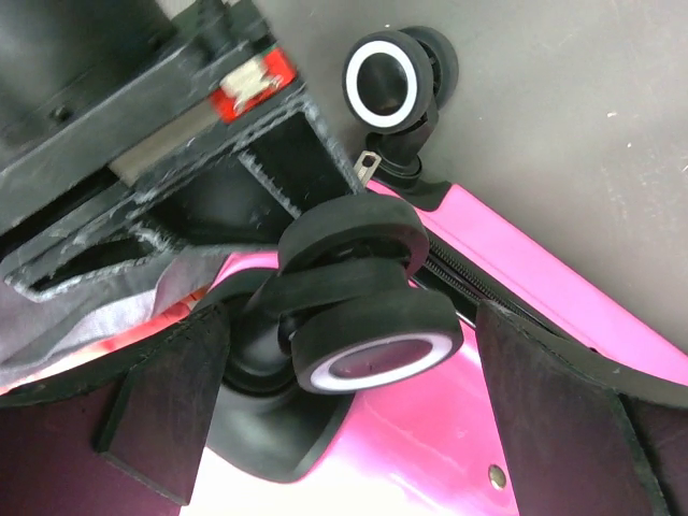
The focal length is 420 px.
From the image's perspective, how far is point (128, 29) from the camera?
100mm

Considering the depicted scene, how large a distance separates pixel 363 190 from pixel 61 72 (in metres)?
0.092

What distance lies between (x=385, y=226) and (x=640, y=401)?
0.086 m

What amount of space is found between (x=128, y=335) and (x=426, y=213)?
209 mm

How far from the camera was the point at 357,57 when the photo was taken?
23.8cm

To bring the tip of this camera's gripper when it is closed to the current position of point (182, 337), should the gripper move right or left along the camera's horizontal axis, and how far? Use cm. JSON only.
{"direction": "left", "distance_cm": 4.3}

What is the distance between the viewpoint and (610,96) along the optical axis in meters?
0.231

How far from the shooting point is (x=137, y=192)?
0.369 feet

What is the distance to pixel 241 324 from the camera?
0.151 metres

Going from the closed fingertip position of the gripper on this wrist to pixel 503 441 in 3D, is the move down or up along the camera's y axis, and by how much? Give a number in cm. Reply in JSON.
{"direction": "down", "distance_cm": 3.5}

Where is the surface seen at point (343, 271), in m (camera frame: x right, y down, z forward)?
(0.001, 0.005, 0.133)

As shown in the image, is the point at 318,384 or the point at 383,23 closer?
the point at 318,384

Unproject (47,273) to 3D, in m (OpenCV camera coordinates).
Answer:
(-0.086, 0.005, 0.124)

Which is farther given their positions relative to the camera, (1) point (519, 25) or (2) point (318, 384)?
(1) point (519, 25)

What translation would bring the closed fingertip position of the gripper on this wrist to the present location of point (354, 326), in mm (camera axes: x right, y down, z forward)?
(3, 1, -25)

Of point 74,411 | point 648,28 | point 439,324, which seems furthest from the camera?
point 648,28

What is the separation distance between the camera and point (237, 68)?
3.73 inches

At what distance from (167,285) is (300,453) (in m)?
0.162

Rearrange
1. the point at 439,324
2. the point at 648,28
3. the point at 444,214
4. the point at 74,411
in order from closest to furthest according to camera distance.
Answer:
the point at 74,411 < the point at 439,324 < the point at 648,28 < the point at 444,214

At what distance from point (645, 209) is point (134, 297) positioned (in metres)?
0.326

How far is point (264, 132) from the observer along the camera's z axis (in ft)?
0.374

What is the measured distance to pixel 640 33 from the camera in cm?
21.1

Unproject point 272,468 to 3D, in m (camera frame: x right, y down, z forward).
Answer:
(-0.029, 0.089, 0.177)

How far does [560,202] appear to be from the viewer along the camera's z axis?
276 mm

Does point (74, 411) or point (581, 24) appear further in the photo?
point (581, 24)

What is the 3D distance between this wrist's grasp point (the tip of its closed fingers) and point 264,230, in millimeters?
41

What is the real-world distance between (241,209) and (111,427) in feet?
0.267
